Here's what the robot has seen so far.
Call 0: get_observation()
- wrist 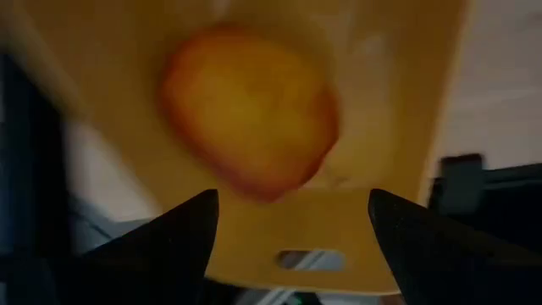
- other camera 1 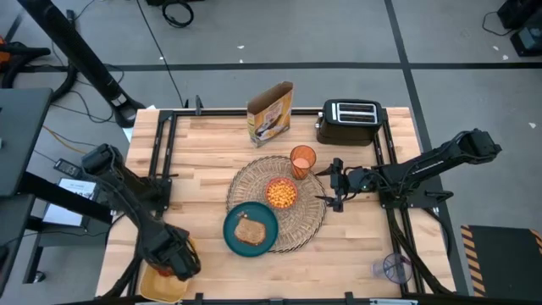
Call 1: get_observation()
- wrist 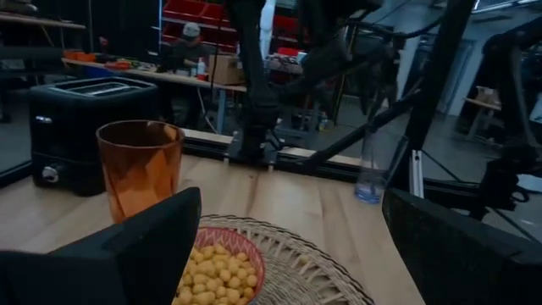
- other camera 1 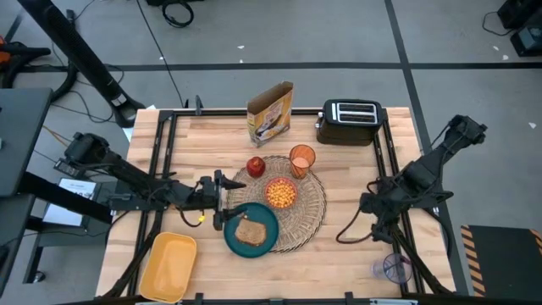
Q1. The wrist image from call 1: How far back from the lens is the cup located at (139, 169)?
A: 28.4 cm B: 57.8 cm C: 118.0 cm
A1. A: 28.4 cm

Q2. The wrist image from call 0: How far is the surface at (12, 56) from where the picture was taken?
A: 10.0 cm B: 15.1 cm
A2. A: 10.0 cm

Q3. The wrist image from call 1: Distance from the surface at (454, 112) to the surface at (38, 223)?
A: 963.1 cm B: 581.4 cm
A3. B: 581.4 cm

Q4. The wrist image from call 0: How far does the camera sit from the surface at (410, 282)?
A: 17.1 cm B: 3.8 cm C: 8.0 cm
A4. C: 8.0 cm

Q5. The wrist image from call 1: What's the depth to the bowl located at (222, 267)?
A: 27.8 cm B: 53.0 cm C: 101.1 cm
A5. A: 27.8 cm

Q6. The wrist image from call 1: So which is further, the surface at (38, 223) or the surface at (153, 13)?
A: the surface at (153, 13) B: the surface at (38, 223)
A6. A: the surface at (153, 13)

